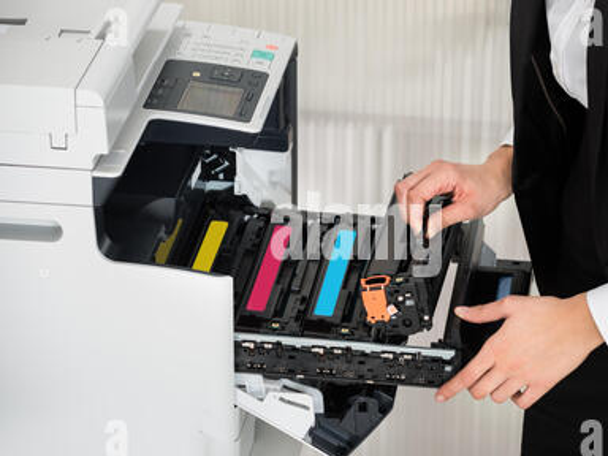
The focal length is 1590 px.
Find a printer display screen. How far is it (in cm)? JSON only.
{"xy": [211, 98], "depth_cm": 192.4}
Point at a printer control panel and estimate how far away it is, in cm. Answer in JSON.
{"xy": [208, 91], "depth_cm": 193.7}
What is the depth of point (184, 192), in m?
2.020
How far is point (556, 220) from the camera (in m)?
1.952
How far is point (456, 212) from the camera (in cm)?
192.5
